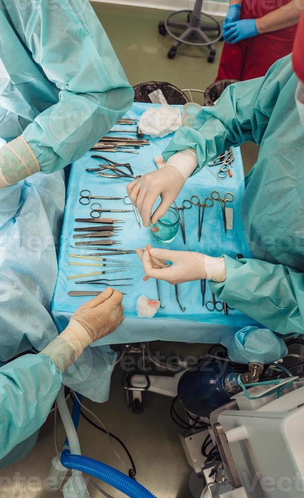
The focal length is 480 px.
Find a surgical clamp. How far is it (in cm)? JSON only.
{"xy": [114, 169], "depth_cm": 154.6}
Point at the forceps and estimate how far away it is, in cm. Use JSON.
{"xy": [201, 213], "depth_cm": 149.7}
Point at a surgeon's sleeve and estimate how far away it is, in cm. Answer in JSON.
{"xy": [232, 118], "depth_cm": 133.7}
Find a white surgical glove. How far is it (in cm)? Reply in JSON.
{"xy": [181, 266], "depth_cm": 127.1}
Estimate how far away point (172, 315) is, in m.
1.341
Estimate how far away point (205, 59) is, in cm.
289.6
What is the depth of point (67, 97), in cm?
131.1
